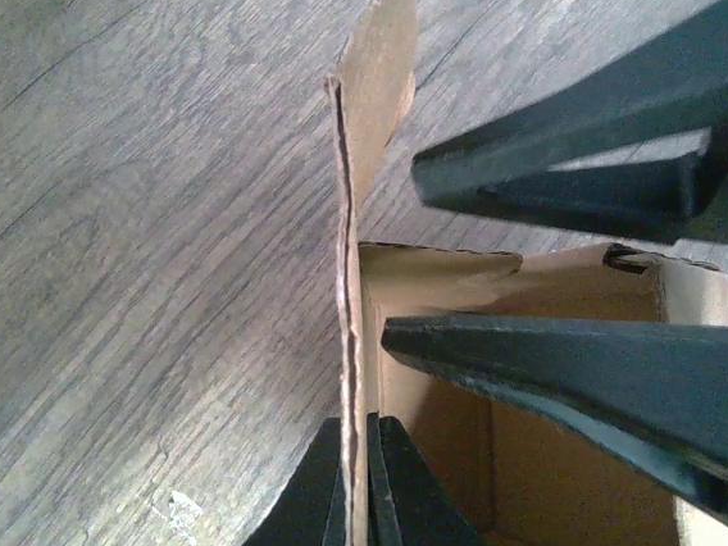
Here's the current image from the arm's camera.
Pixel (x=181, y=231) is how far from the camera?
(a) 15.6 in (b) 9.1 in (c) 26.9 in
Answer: b
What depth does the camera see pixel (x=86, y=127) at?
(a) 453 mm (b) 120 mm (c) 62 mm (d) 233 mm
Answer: d
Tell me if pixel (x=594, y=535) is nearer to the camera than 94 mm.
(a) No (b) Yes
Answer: a
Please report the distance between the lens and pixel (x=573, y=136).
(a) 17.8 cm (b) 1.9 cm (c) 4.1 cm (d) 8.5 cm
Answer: d
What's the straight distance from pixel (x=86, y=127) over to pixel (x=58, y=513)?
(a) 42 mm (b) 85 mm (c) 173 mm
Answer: c
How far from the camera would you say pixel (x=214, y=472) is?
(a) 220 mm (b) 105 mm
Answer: a
